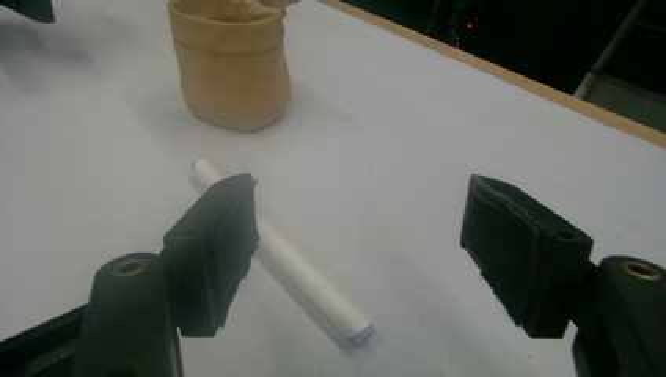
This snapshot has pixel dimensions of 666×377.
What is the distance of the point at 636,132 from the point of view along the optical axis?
36.2 cm

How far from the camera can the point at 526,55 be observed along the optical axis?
5.044 feet

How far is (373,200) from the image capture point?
22.0cm

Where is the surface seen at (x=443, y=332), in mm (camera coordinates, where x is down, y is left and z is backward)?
(68, -52, -159)

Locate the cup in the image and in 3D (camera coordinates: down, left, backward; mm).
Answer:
(233, 71), at (-78, 67, -229)

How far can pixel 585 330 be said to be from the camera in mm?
64

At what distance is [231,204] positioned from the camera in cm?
8.0

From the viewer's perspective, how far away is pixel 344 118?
29.3cm

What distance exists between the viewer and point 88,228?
0.179 meters

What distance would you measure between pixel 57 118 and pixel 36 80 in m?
0.069

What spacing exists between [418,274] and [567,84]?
1665mm

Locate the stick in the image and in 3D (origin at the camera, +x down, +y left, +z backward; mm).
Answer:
[299,275], at (41, 16, -162)

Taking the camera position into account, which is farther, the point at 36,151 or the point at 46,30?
the point at 46,30

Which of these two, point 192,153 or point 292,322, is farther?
point 192,153

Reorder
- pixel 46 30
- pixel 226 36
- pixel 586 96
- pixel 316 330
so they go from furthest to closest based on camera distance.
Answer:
pixel 586 96
pixel 46 30
pixel 226 36
pixel 316 330

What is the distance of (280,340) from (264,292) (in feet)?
0.080

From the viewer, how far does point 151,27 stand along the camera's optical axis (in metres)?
0.396

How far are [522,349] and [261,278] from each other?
0.418ft

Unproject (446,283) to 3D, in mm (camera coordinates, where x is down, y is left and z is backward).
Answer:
(50, -60, -180)
